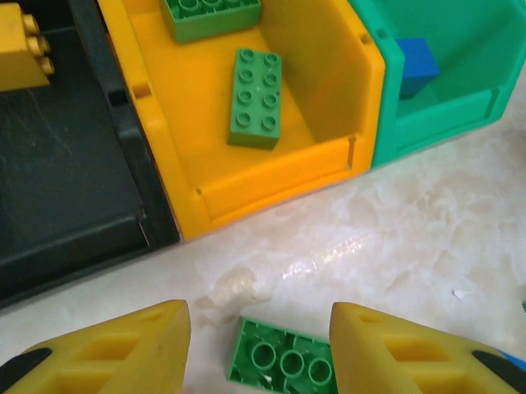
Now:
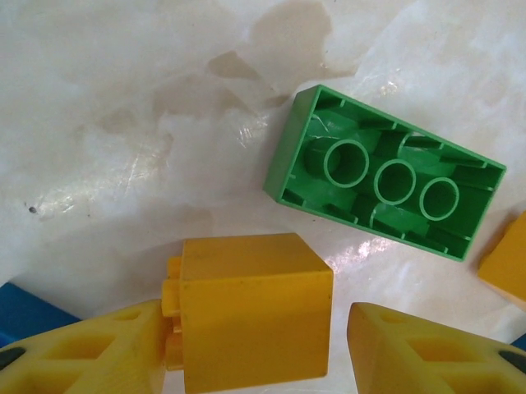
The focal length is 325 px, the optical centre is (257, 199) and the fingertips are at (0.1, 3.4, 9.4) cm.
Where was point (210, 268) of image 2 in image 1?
out of view
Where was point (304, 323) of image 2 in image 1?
out of view
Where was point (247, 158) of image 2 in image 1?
[215, 353]
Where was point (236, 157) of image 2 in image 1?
[208, 353]
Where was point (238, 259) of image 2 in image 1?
out of view
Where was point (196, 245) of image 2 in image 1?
out of view
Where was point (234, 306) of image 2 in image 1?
out of view
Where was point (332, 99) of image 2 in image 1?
[252, 323]
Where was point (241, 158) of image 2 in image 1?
[212, 353]
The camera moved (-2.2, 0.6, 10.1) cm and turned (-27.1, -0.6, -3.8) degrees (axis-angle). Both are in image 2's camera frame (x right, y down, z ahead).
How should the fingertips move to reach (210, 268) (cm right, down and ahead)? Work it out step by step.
Match in image 1: out of view, so can't triangulate
Depth by eye ≈ 8.1 cm
Right of the camera = (x - centre x) * depth / focal length = (210 - 257) * 8.1 / 325 = -1.2 cm
Down from the camera = (y - centre y) * depth / focal length = (268 - 199) * 8.1 / 325 = 1.7 cm
From the fingertips = (right, down, depth) - fingertips = (-1.2, 1.7, 8.1) - (0.1, 3.4, 9.4) = (-1.3, -1.7, -1.3) cm
Is that point where the fingertips would close? no
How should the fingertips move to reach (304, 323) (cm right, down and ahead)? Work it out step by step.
Match in image 1: out of view, so can't triangulate
Depth by eye ≈ 7.9 cm
Right of the camera = (x - centre x) * depth / focal length = (304 - 257) * 7.9 / 325 = 1.1 cm
Down from the camera = (y - centre y) * depth / focal length = (323 - 199) * 7.9 / 325 = 3.0 cm
From the fingertips = (right, down, depth) - fingertips = (1.1, 3.0, 7.9) - (0.1, 3.4, 9.4) = (1.0, -0.4, -1.5) cm
Is that point where the fingertips would close? maybe
